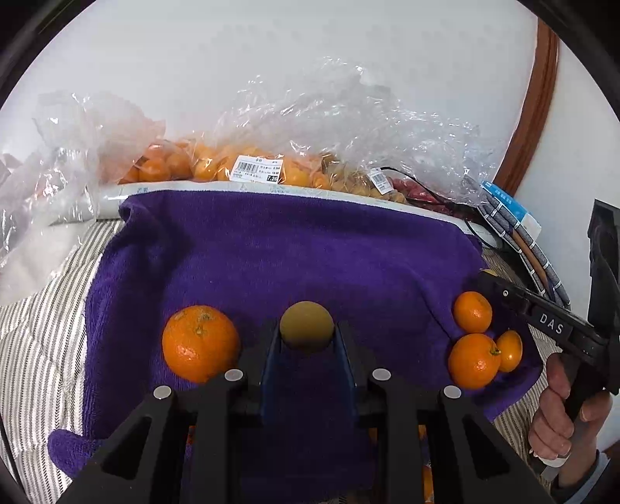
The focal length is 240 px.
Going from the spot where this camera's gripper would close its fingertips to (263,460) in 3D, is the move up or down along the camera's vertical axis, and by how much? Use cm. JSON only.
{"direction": "down", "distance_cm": 6.0}

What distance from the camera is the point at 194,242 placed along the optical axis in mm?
176

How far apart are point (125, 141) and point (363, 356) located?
10.34 inches

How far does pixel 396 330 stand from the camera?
0.164m

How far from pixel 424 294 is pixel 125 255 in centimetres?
23.4

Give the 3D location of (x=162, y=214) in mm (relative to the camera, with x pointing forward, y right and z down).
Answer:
(157, -111, -42)

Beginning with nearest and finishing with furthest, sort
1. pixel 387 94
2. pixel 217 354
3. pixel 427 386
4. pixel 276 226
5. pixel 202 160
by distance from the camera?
pixel 217 354 → pixel 427 386 → pixel 276 226 → pixel 202 160 → pixel 387 94

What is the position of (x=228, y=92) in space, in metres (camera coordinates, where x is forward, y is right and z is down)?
(0.250, -0.107, -0.243)

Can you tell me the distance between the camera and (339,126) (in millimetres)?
292

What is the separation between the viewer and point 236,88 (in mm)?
249

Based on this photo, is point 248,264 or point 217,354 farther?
point 248,264

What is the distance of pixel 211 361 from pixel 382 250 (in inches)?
7.22

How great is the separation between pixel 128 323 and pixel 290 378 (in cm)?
9.7

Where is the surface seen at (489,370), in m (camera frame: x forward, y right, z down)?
(0.117, 0.127, 0.071)

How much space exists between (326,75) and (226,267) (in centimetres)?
30.9

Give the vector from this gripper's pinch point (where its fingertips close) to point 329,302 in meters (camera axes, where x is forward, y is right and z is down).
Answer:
(0.038, 0.017, -0.010)

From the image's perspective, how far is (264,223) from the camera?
19.8cm

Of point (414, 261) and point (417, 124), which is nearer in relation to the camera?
point (414, 261)

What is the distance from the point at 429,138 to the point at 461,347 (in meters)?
0.340

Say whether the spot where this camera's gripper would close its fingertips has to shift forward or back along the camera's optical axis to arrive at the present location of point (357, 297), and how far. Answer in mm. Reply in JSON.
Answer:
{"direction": "forward", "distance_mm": 49}

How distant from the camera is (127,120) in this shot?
0.150 m

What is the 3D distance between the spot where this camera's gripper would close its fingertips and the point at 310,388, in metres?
0.034

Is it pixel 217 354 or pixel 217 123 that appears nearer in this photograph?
pixel 217 354

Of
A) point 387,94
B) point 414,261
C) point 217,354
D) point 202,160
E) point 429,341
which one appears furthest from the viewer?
point 387,94

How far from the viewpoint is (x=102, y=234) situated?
0.546ft

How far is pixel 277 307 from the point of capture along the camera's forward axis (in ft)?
0.513

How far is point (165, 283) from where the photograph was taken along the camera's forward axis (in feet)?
0.476
